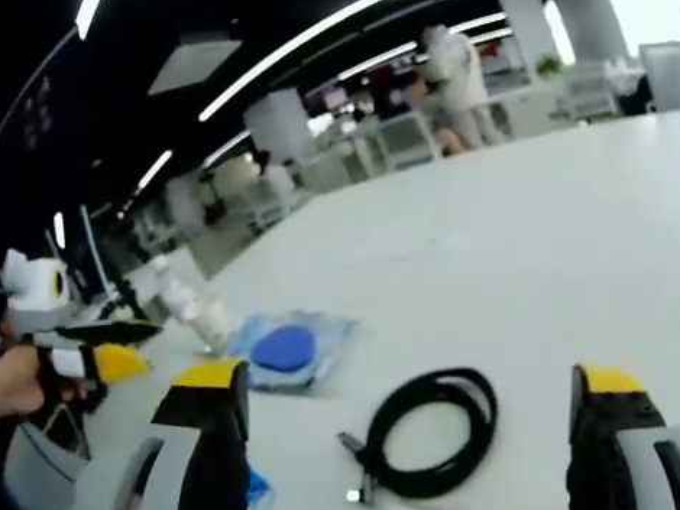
(1) Estimate, in the real 3D scene, the distance from pixel x=499, y=227 to pixel x=272, y=103. In metres, please. Digits only.
Solution: 5.985
(2) Estimate, in the real 3D scene, the distance from pixel x=517, y=351 to pixel x=146, y=279. In metres, please. Digits only.
Solution: 2.429
(3) Estimate, in the real 3D scene, the distance from pixel x=394, y=104 to pixel x=570, y=169. In metres, please. Digits only.
Solution: 2.254
(4) Would you say pixel x=146, y=279 or pixel x=394, y=104 is farther from the camera?
Solution: pixel x=394, y=104
(5) Which lies at the greater depth: pixel x=499, y=227 or pixel x=272, y=103?
Solution: pixel x=272, y=103
(6) Estimate how far from the lens pixel x=661, y=260 is. In metres, please. Digits only.
Solution: 0.177
(7) Which is farther away in this picture, pixel x=570, y=169 or pixel x=517, y=351?
Solution: pixel x=570, y=169
